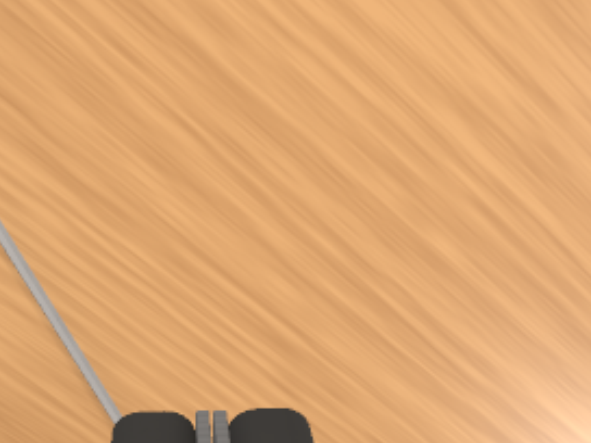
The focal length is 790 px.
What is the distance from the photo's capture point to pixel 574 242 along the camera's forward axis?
207 millimetres

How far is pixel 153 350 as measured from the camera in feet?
0.66

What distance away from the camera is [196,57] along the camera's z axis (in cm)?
17.4

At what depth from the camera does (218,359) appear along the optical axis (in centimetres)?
20.6

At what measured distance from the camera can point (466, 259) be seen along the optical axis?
204mm

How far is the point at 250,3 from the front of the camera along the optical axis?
0.17 metres

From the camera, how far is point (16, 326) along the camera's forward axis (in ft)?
0.64

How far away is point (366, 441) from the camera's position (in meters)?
0.22
